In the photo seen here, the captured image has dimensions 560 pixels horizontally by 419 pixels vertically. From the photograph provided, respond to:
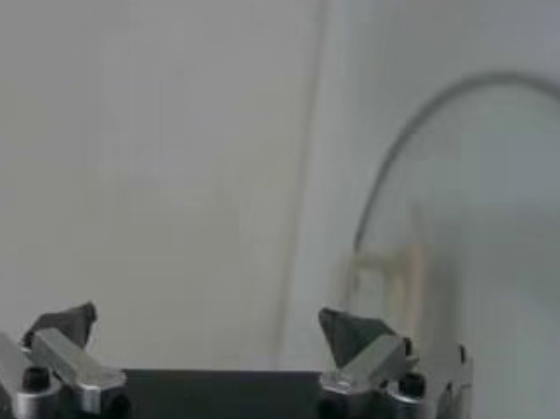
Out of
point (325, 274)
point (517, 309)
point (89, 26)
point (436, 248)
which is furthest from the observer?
point (89, 26)

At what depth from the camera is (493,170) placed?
31.7cm

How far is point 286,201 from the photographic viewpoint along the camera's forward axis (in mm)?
642

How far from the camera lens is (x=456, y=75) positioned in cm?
35.7

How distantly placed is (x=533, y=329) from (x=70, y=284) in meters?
0.465

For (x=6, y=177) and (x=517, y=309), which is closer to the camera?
(x=517, y=309)

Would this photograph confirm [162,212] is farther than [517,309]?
Yes

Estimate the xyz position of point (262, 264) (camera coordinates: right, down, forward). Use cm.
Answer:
(-2.2, 6.0, 64.2)

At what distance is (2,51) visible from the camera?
564 mm

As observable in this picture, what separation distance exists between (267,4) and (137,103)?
0.181 m

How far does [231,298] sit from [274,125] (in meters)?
0.197

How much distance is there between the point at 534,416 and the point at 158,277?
42.1cm

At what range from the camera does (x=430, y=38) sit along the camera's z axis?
391 mm

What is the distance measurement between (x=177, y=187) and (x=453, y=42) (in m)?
0.341

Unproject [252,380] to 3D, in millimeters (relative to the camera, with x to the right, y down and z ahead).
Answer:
(-9, 50, 170)

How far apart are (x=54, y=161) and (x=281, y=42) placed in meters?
0.282

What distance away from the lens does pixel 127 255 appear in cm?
60.8

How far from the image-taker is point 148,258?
613mm

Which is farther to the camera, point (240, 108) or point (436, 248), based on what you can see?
point (240, 108)

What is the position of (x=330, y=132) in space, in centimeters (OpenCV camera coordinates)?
(4.6, -7.5, 56.6)

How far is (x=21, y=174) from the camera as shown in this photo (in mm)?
576

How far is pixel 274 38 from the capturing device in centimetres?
62.9

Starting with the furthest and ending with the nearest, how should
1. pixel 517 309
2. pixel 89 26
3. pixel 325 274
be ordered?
1. pixel 89 26
2. pixel 325 274
3. pixel 517 309
